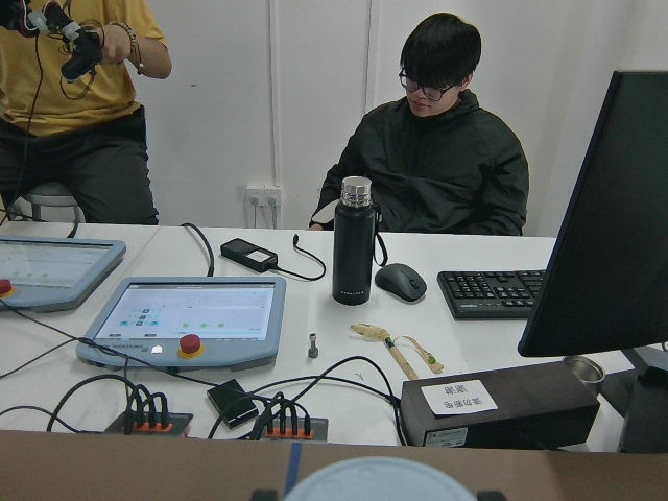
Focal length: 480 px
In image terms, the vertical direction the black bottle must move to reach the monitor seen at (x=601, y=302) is down.
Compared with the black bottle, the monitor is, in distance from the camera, closer.
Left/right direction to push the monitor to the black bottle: left.
